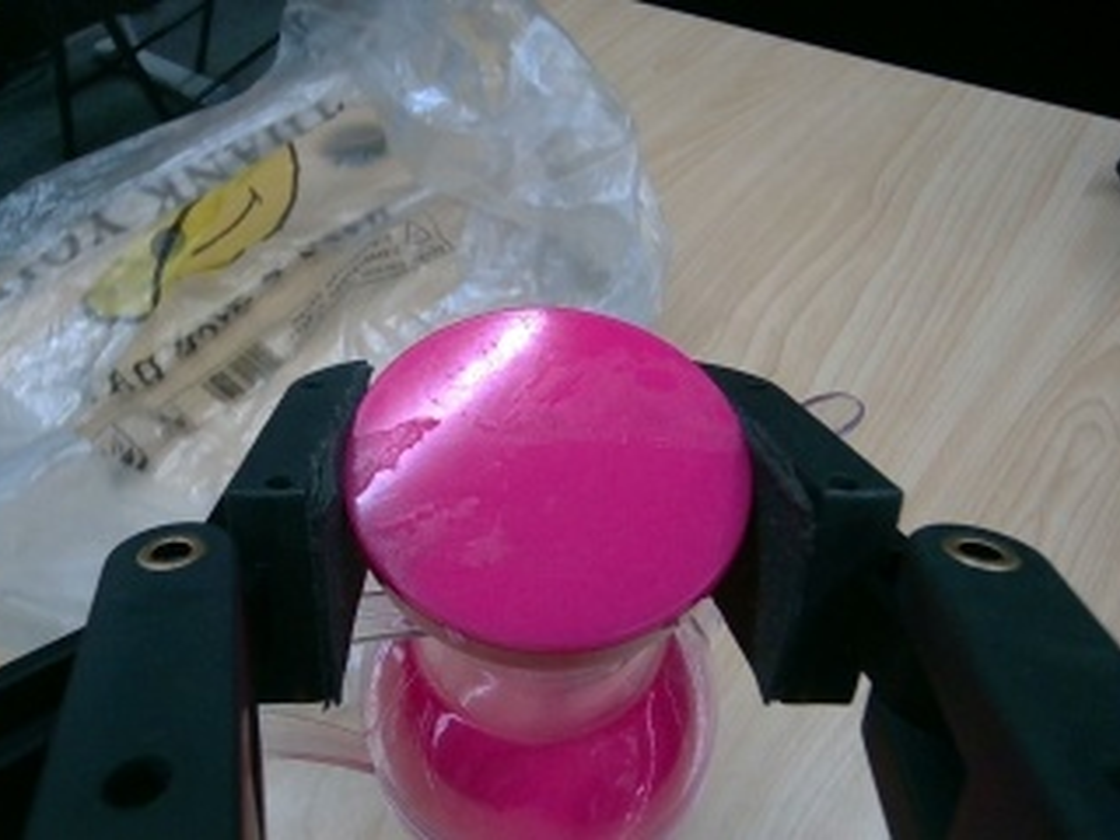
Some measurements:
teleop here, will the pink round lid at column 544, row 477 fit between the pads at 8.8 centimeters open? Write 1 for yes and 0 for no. 1
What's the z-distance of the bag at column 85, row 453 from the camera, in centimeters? ~18.5 centimeters
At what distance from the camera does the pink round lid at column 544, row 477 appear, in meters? ~0.084 meters
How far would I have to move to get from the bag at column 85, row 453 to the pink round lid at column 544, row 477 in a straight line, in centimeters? ~14.3 centimeters
